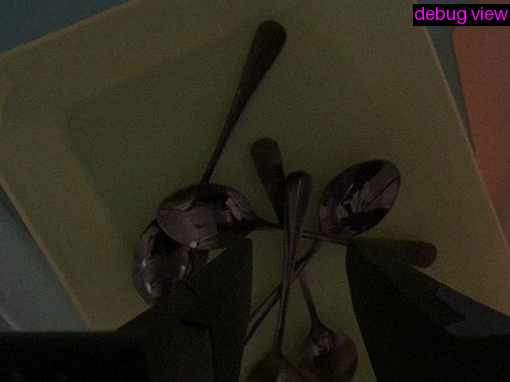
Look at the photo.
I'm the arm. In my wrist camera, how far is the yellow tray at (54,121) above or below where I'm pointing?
Go 2.8 cm up.

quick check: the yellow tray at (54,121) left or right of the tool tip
Left, as far as I can tell.

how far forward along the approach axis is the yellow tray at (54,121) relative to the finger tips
9.5 cm from the fingertips.

